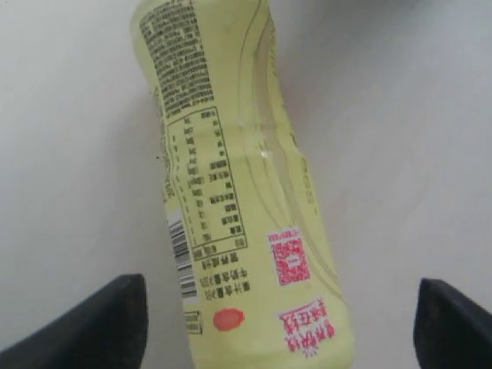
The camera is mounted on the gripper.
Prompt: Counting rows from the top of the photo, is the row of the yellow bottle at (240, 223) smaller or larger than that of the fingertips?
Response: smaller

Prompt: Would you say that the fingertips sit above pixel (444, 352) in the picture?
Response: yes

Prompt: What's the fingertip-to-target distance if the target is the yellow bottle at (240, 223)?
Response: 1.6in

